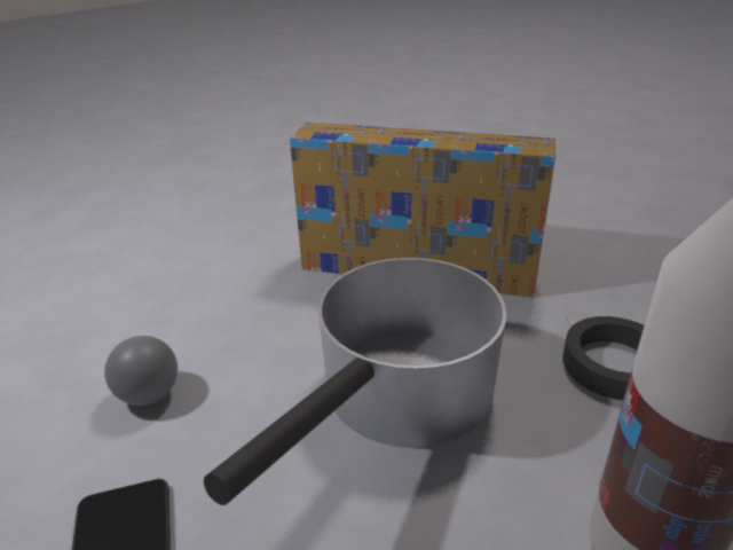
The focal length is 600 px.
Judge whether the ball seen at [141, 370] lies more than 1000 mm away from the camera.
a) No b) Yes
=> a)
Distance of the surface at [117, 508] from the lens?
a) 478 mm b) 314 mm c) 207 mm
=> a)
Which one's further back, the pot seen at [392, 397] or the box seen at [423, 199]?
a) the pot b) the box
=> b)
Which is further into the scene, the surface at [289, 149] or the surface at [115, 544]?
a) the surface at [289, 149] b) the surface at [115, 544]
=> a)
